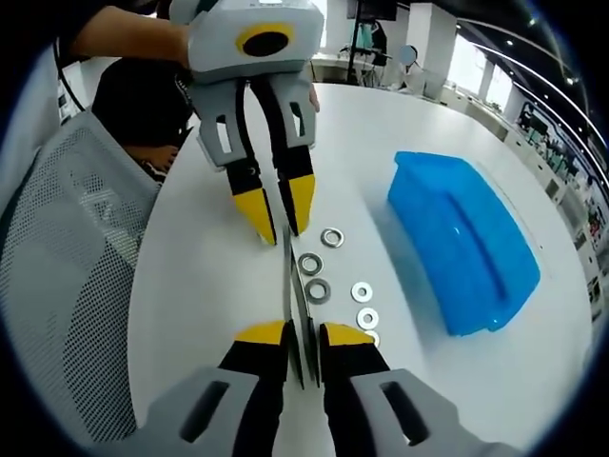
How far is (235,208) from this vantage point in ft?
0.597

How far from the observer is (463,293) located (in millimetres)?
104

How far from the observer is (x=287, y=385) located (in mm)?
99

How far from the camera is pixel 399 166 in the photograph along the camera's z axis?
0.161m

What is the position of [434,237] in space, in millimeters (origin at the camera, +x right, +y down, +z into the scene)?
(100, 3, 135)

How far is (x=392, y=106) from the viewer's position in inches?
16.94

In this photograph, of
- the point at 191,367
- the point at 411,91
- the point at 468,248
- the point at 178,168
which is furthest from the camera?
the point at 411,91

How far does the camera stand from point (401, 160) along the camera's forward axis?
15.7 cm

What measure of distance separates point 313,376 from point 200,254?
127mm

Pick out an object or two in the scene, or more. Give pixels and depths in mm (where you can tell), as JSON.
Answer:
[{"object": "mesh chair", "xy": [67, 239]}, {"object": "blue container", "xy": [466, 239], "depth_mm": 171}, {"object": "tweezers", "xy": [290, 276], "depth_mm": 145}]

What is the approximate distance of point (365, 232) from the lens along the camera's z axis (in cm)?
17.2

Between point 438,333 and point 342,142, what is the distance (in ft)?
0.859

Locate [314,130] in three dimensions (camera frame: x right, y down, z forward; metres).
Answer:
(0.006, -0.074, 0.133)

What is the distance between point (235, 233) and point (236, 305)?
0.063 metres

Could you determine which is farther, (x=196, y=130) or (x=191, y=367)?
(x=196, y=130)

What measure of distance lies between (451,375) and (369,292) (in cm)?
10.3

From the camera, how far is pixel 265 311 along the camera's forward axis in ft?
0.419

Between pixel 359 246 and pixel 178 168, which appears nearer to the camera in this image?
pixel 359 246
